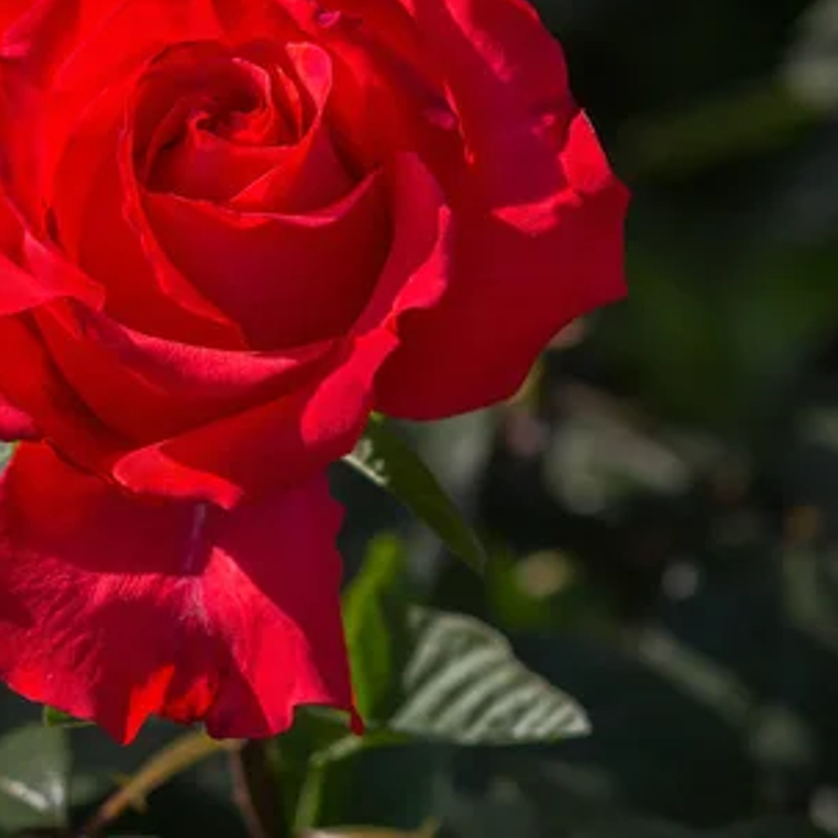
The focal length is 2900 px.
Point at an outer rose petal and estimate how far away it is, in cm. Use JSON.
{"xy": [499, 192], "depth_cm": 36.1}
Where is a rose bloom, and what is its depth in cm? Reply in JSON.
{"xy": [203, 277], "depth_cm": 35.0}
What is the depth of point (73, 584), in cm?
34.8
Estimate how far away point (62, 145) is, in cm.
35.3
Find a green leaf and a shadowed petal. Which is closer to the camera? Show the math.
Green leaf: at (441, 667), depth ~ 42.3 cm
Shadowed petal: at (156, 601), depth ~ 34.7 cm
Depths: 34.7 < 42.3
Closer: shadowed petal
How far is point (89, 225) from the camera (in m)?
0.352
